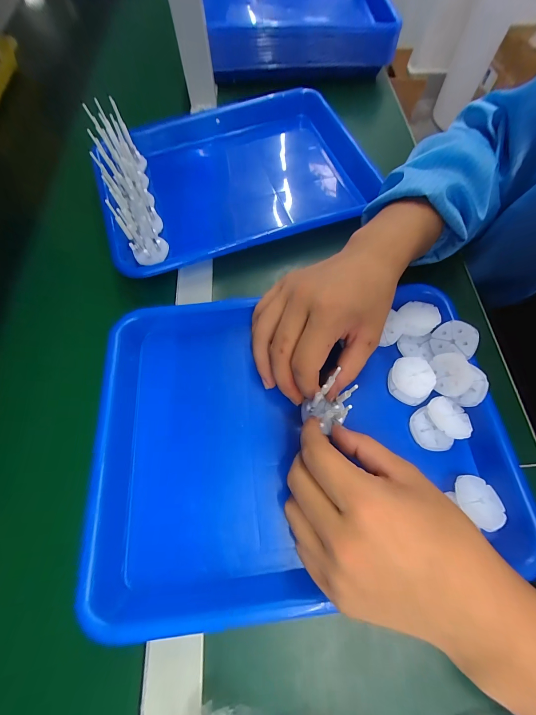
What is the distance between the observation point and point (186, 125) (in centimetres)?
38.0

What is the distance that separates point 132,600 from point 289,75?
0.700m

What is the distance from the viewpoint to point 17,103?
49.8cm

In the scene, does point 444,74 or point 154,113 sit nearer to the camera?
point 154,113

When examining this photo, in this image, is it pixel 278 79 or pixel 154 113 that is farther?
pixel 154 113

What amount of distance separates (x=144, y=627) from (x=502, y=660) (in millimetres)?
202

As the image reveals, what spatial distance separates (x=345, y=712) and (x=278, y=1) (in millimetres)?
928

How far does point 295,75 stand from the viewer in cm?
45.2

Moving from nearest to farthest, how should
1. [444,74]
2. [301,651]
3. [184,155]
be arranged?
[301,651], [184,155], [444,74]

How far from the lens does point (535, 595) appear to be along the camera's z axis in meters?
0.144

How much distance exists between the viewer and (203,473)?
0.258 metres

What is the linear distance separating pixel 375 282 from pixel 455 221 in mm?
113

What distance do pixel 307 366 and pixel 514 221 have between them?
249 millimetres

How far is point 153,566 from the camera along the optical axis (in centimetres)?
20.8

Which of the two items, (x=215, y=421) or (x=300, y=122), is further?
(x=300, y=122)

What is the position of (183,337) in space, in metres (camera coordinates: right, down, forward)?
(-0.084, -0.020, 0.275)

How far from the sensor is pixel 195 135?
388mm

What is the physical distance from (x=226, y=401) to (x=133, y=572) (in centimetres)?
14.7

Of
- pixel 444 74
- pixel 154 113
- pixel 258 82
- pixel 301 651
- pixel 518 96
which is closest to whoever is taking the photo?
pixel 301 651

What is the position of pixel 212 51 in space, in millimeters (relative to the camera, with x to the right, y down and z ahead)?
(-83, -461, 411)

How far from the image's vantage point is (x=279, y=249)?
33.0 cm

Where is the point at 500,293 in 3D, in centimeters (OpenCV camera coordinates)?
(25.7, -7.1, 29.6)

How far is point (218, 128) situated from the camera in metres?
0.391
